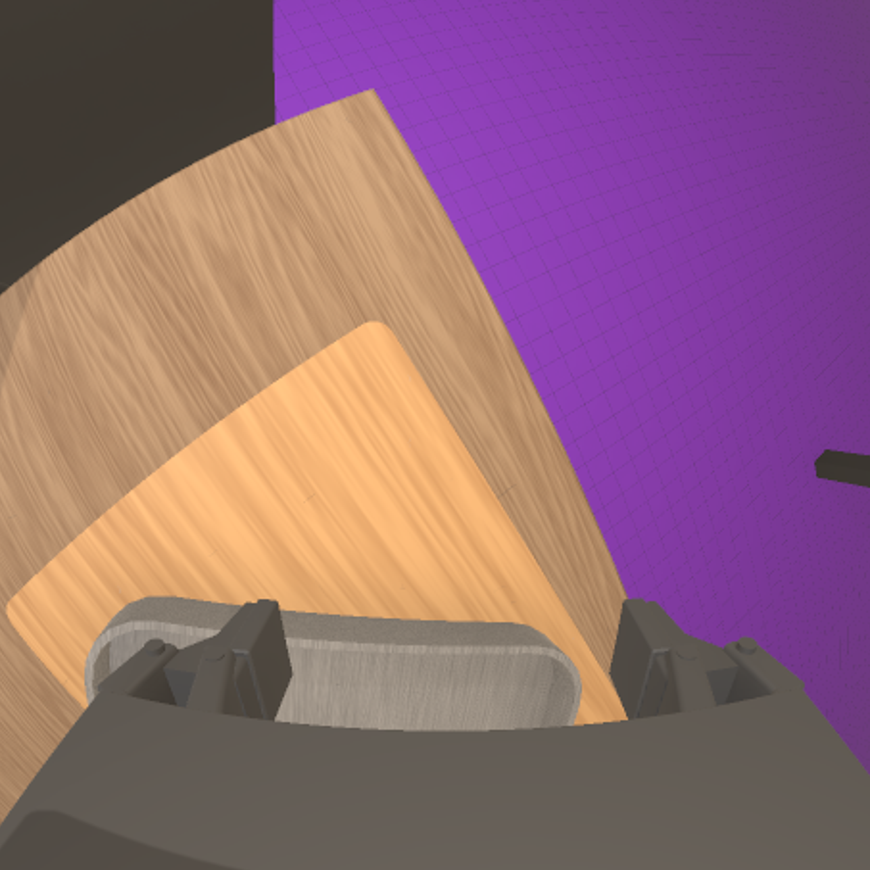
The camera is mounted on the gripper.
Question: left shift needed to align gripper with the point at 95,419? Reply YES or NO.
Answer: YES.

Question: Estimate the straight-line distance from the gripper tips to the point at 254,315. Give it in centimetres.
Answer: About 17.0 centimetres.

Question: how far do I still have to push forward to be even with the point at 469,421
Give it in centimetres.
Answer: About 14.2 centimetres.

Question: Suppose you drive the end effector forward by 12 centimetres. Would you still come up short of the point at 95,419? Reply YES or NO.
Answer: NO.

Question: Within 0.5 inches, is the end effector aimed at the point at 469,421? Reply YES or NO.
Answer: NO.

